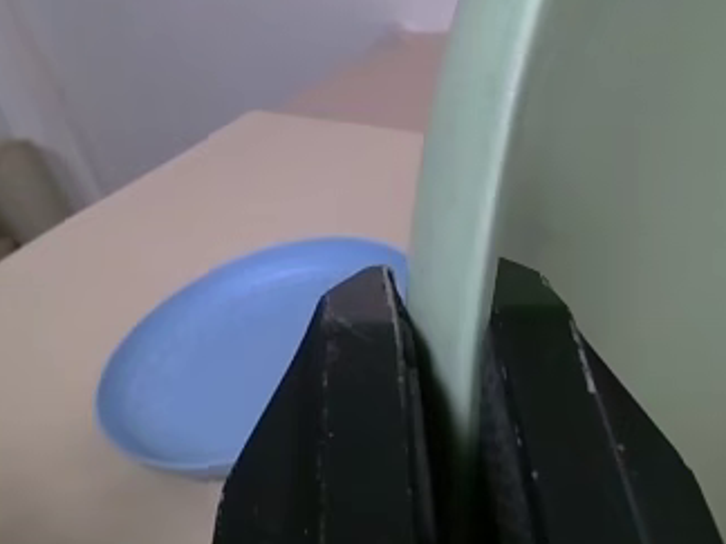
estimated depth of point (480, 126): 71 millimetres
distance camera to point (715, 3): 138 millimetres
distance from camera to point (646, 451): 67 millimetres
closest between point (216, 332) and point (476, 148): point (476, 148)
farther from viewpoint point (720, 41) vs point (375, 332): point (720, 41)
